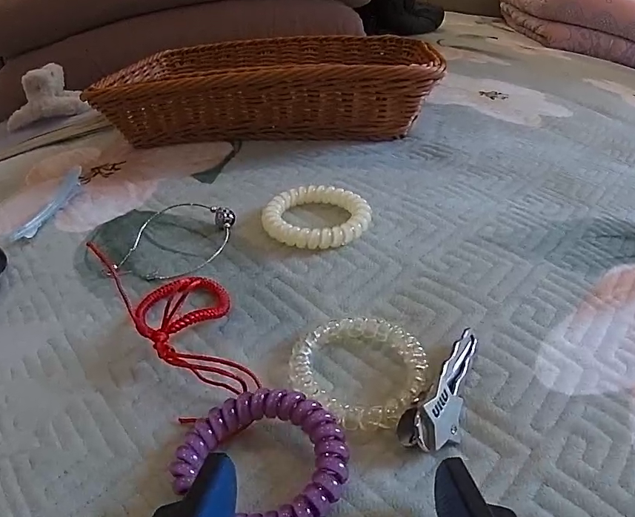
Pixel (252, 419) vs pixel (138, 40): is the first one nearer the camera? yes
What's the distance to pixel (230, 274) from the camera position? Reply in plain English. Around 21.2 centimetres.
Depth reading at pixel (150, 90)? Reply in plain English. It's about 30.6 centimetres away.
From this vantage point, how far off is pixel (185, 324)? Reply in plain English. I'd estimate 17.5 centimetres.
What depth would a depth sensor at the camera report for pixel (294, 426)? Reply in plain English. Roughly 14.1 centimetres from the viewpoint.
